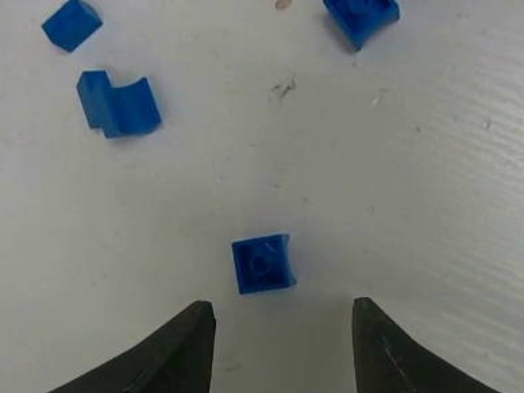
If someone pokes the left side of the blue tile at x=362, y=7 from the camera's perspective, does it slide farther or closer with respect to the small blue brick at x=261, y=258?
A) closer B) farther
B
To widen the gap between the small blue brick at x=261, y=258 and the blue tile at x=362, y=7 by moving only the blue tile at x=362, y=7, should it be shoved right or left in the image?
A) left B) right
B
